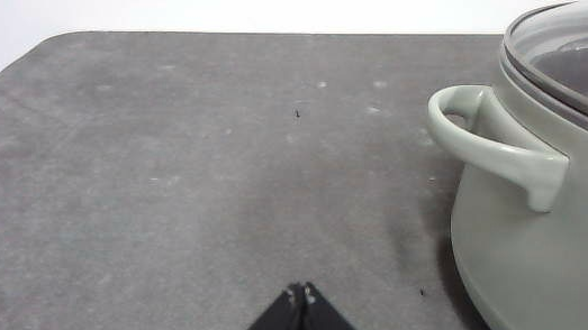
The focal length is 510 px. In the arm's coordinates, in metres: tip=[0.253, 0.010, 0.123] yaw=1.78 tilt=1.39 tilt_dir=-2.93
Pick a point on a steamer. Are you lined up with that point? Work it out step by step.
Steamer: pixel (562, 264)
Going straight down, the gripper lands: below the picture
Error right in the picture: about 0.104 m
Error up in the picture: about 0.062 m
Picture right, in the arm's axes = (cos(yaw), sin(yaw)) = (cos(1.78), sin(1.78)) = (-0.208, 0.978)
Picture up, in the arm's axes = (-sin(yaw), cos(yaw)) = (-0.978, -0.208)
Move = error right * picture right + error up * picture up = 0.104 * (-0.208, 0.978) + 0.062 * (-0.978, -0.208) = (-0.082, 0.089) m
Goal = tip + move = (0.253, 0.010) + (-0.082, 0.089) = (0.171, 0.099) m
Length of the move = sqrt((-0.082)^2 + 0.089^2) = 0.121 m
Lined up (within 0.02 m)? 0.121 >= 0.02, so no
